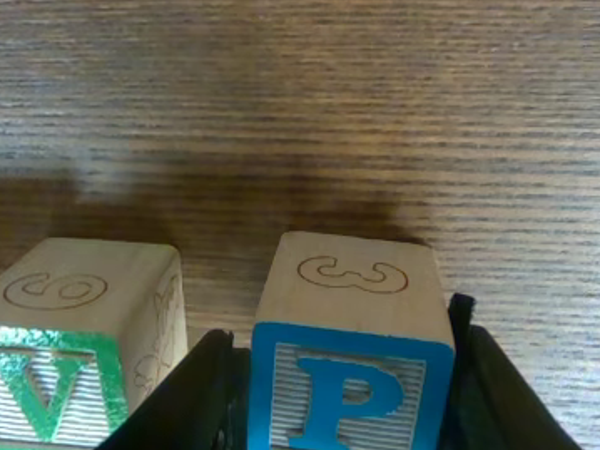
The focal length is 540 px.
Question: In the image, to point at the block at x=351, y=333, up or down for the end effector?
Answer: Up.

